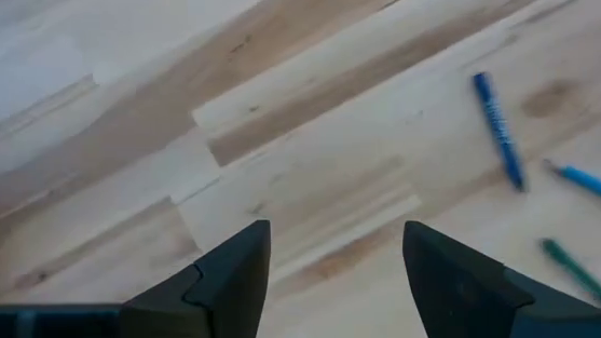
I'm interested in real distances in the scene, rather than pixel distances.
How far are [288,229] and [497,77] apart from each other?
18.0cm

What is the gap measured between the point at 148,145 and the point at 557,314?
0.247 metres

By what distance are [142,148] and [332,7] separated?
6.46 inches

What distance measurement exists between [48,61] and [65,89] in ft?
0.074

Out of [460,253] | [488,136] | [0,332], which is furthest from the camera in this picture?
[488,136]

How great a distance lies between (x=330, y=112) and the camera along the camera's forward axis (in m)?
0.243

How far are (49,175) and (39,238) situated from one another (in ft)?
0.148

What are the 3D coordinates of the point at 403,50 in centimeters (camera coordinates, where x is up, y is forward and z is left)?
(8.2, 24.1, -7.1)

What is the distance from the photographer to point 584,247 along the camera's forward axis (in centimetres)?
23.8

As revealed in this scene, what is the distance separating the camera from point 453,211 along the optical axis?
0.241m

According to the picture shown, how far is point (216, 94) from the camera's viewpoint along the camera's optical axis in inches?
9.65

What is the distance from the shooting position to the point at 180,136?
0.808 ft

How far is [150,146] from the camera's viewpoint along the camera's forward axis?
9.72 inches

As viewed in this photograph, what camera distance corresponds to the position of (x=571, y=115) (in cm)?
23.8

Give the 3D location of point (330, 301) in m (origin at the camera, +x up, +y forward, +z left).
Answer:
(-0.094, 0.244, -0.022)

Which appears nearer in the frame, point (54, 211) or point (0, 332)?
point (0, 332)

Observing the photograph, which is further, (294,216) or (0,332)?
(294,216)

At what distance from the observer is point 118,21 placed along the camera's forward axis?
24.7cm

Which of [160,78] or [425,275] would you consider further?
[160,78]

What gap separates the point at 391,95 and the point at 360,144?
0.130ft

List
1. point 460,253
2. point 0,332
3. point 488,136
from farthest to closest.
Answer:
point 488,136, point 460,253, point 0,332

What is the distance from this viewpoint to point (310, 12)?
243 millimetres

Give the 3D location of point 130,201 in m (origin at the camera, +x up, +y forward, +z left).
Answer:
(-0.023, 0.248, 0.120)
